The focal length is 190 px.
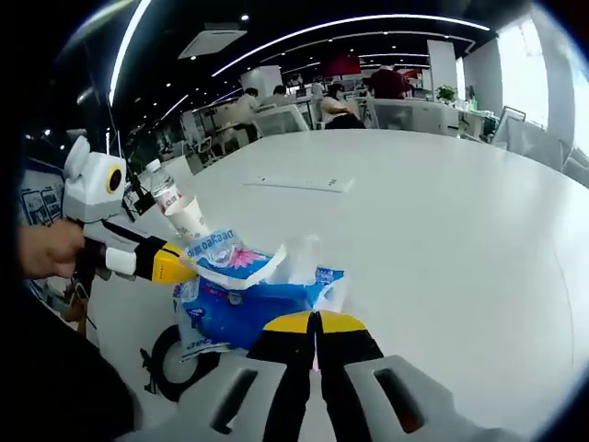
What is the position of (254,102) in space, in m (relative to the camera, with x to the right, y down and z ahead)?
(-1.044, -2.253, 2.961)

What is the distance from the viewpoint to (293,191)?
421 millimetres

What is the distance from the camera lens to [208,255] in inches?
11.09

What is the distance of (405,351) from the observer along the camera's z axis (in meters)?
0.138

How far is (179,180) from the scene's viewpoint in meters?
1.753

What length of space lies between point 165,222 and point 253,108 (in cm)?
332.7

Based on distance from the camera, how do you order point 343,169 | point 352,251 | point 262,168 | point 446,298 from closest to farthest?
point 446,298
point 352,251
point 343,169
point 262,168

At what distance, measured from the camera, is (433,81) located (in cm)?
298.5

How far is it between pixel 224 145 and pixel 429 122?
4.447m

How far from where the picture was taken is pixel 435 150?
506 mm

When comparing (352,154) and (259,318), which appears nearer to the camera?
(259,318)

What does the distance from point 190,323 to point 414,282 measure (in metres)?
0.261

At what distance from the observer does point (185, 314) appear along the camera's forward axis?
0.180 meters

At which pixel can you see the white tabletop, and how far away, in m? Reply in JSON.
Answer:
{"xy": [442, 212], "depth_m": 0.278}

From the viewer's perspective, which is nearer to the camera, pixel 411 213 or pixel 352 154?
pixel 411 213

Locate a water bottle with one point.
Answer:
[161, 187]

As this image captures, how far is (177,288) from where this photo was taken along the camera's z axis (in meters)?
0.221

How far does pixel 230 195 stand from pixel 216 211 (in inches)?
2.81

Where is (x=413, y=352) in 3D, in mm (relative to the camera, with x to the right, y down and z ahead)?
(96, 120, 135)
